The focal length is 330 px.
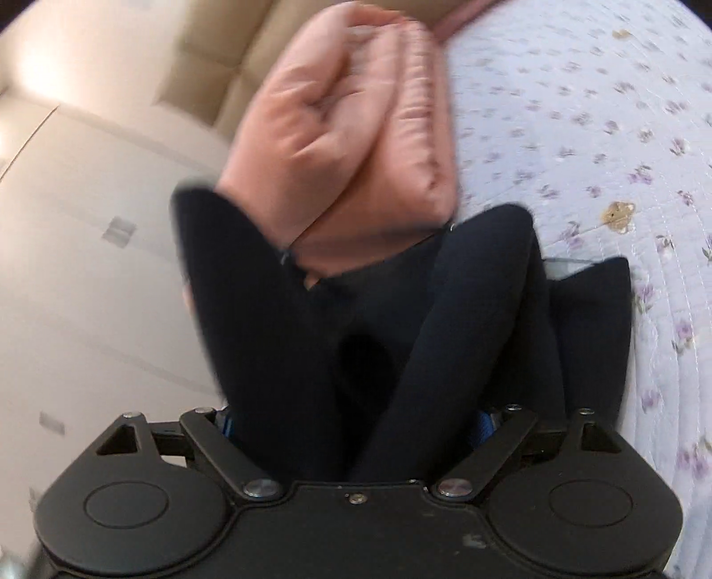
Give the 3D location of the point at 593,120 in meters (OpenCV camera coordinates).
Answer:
(0.168, -0.136, 0.164)

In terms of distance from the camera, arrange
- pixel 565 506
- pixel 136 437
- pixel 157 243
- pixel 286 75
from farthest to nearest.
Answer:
pixel 157 243
pixel 286 75
pixel 136 437
pixel 565 506

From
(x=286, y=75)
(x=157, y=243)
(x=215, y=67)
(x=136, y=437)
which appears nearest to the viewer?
(x=136, y=437)

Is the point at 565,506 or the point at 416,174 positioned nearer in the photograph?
the point at 565,506

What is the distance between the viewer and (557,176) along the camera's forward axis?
18.6 centimetres

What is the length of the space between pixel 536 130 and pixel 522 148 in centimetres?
2.1

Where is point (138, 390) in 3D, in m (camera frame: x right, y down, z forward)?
(-0.866, 0.317, 1.042)

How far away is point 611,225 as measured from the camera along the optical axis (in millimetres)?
143

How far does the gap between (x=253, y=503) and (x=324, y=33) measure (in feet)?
1.272

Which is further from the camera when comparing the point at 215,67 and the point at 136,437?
the point at 215,67

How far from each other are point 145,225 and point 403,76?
135.7 cm

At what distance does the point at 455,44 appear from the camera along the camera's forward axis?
1.348 ft

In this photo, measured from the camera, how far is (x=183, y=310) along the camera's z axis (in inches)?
49.56

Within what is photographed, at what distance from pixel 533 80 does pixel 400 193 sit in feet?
0.614

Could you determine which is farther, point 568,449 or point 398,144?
point 398,144

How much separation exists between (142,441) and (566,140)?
0.286 meters

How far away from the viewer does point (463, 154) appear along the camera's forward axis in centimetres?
29.1

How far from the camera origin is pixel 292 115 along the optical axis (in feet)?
0.680

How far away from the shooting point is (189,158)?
55.09 inches

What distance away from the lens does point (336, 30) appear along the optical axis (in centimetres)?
26.5

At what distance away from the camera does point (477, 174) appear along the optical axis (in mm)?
264

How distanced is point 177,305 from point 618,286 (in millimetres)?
1440

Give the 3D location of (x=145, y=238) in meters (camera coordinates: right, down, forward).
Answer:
(-0.945, -0.308, 1.201)
